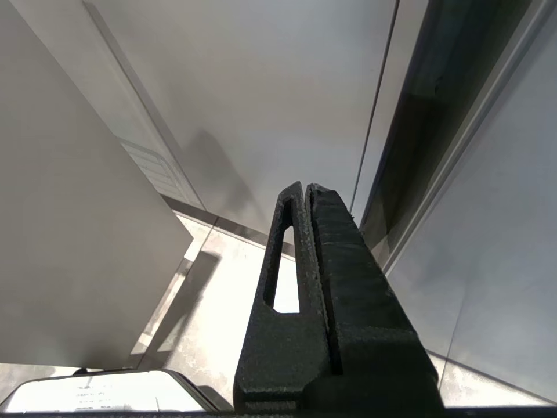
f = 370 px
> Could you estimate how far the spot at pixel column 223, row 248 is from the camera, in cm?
About 93.0 centimetres from the camera.
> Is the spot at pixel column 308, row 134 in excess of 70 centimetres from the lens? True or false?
false
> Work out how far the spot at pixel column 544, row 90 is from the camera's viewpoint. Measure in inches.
8.7 inches or so.
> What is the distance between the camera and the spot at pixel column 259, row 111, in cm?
Close to 41.1 centimetres.
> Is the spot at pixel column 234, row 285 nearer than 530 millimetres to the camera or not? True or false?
false
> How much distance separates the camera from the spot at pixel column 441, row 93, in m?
0.301 metres from the camera.
